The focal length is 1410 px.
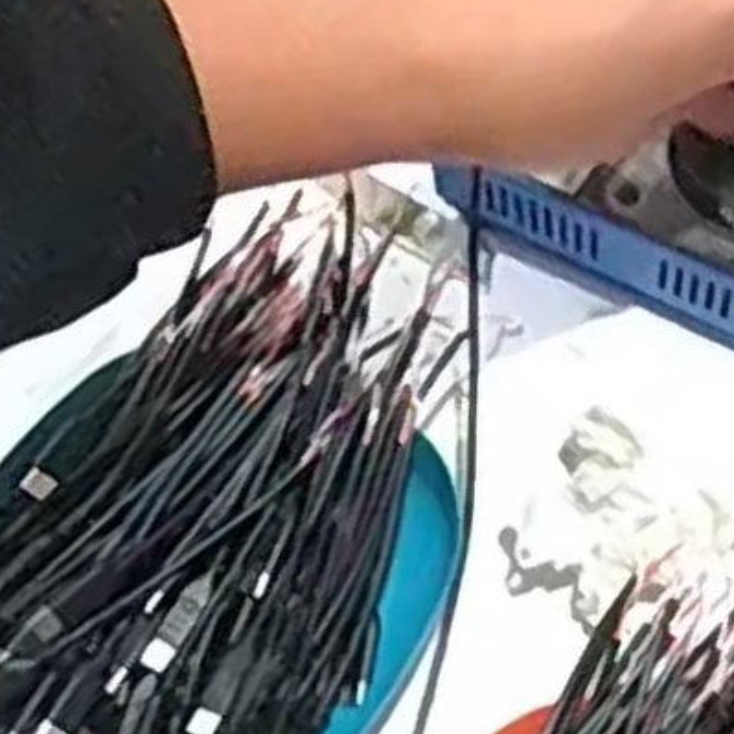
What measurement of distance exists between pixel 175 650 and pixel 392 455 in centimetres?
8.2

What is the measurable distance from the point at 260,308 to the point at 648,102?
13.7 centimetres

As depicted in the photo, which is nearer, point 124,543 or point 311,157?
point 311,157

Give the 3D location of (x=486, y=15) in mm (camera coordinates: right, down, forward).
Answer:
(29, -84, 342)

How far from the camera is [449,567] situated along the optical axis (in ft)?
1.347

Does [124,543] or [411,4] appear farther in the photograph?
[124,543]

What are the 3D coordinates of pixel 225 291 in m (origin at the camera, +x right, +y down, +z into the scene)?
(-0.042, -0.023, 0.440)

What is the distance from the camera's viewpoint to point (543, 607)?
42.1 cm

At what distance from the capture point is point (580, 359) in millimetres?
466

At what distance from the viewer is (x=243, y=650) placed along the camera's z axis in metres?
0.400

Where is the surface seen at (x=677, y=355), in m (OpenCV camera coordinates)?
(0.103, -0.004, 0.460)

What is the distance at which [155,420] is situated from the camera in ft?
1.386

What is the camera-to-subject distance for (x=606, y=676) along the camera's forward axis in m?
0.368

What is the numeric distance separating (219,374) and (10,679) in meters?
0.104

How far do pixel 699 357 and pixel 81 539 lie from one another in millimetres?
202

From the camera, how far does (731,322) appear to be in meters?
0.440

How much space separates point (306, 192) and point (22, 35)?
0.167m

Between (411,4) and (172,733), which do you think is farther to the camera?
(172,733)

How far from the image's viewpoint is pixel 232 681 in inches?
15.53

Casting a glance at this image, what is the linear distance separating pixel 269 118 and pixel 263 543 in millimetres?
133

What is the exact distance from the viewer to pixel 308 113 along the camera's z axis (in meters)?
0.334
